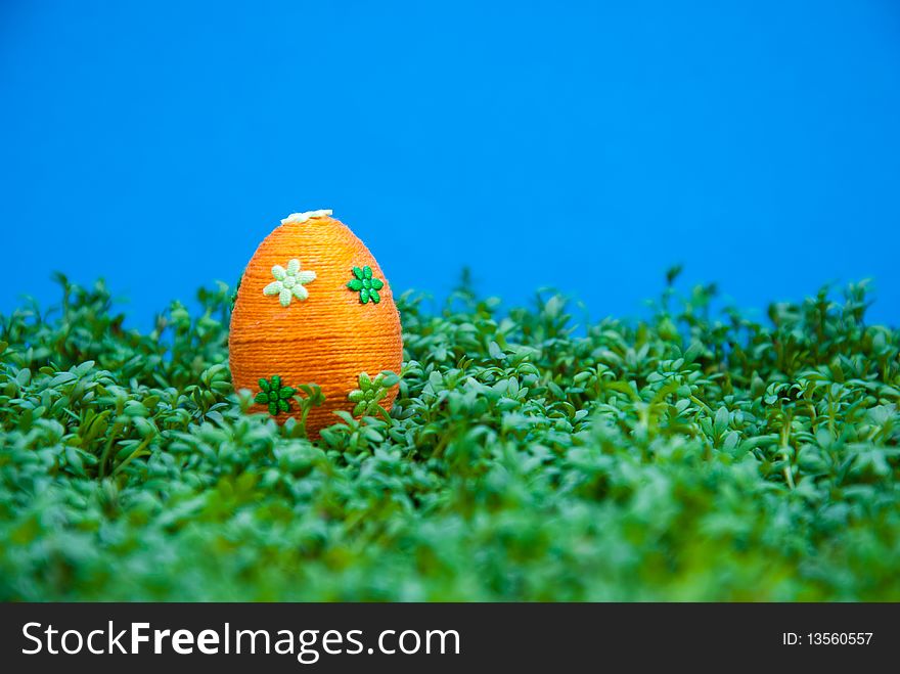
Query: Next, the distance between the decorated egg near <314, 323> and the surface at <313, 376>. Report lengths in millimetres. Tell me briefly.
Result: About 15 millimetres apart.
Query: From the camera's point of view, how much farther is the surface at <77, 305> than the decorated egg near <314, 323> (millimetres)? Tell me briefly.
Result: It's 111 millimetres farther away.
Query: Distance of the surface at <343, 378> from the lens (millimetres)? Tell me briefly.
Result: I'd say 384 millimetres.
